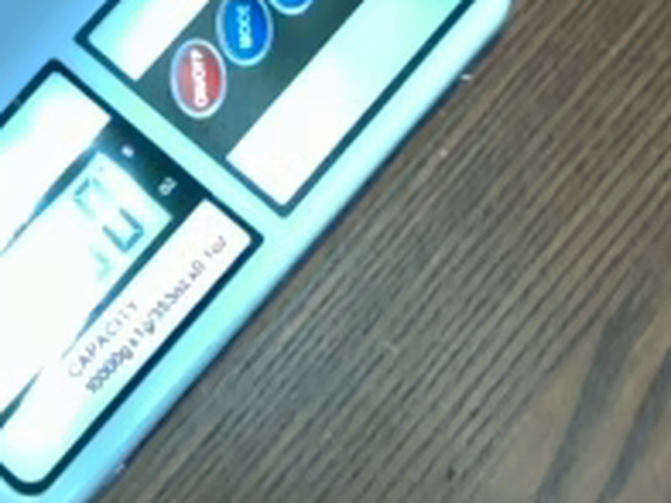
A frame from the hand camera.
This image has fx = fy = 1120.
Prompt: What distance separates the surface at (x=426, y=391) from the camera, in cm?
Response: Looks like 23.2 cm.

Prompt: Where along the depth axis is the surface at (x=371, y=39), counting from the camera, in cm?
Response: The camera is 23.0 cm from the surface at (x=371, y=39).

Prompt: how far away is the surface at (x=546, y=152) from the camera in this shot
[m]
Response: Around 0.245 m.

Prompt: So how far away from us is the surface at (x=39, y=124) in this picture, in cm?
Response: Roughly 21.5 cm.

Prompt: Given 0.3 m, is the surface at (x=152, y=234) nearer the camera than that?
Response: Yes.

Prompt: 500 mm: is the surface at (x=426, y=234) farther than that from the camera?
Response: No.

